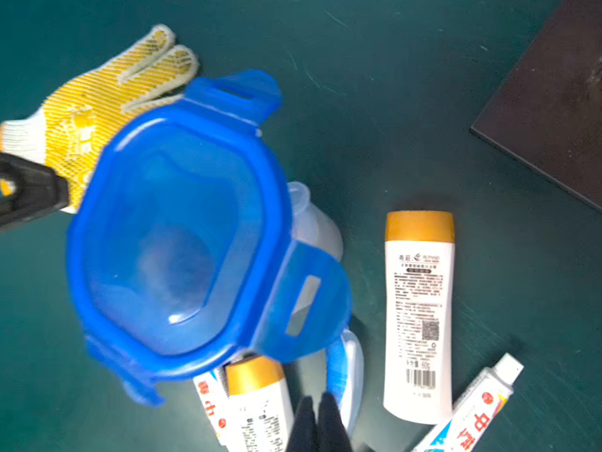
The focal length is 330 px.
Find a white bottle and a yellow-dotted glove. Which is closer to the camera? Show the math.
White bottle: pixel (421, 236), depth ≈ 20.5 cm
Yellow-dotted glove: pixel (63, 136), depth ≈ 31.7 cm
Compare the depths: 20.5 < 31.7
Closer to the camera: white bottle
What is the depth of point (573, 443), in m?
0.20
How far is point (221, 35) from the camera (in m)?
0.29
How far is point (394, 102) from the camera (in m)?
0.25
